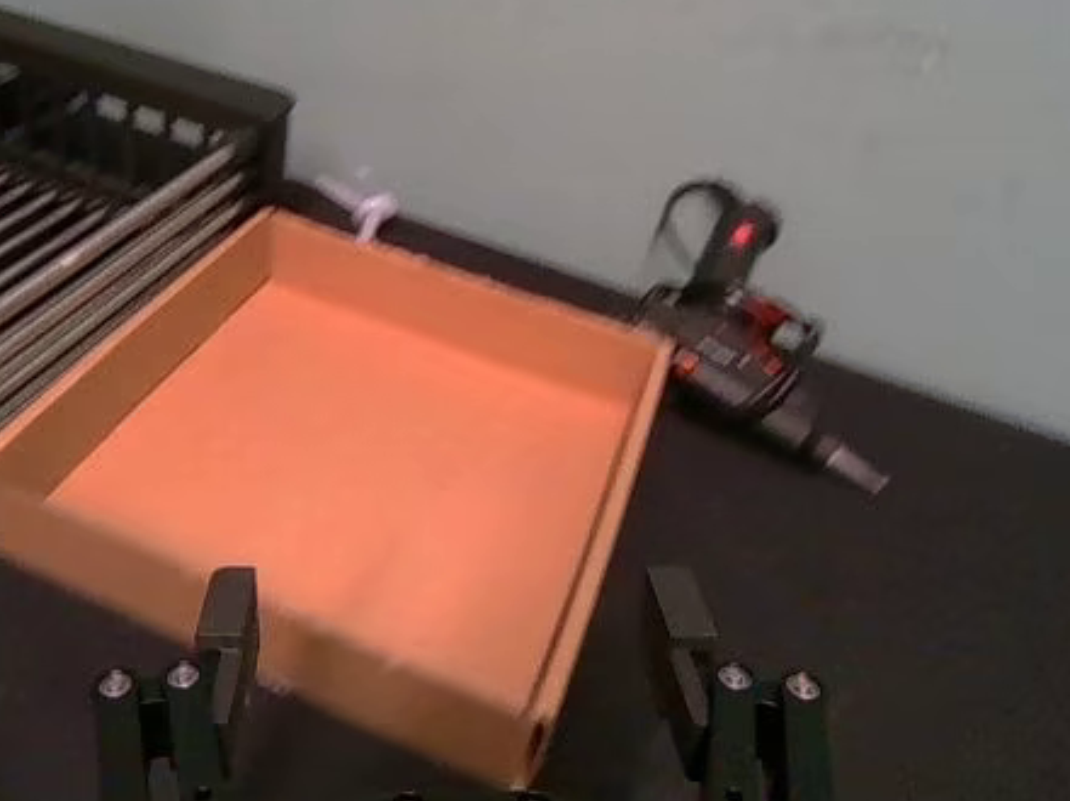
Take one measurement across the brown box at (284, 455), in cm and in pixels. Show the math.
Physical size ~ 20.1 cm
Edges: (63, 376), (602, 569)
Apparent size = sqrt((602 - 63)**2 + (569 - 376)**2) = 573 px
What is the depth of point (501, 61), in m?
0.49
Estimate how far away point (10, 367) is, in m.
0.33
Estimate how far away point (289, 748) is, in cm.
28.3
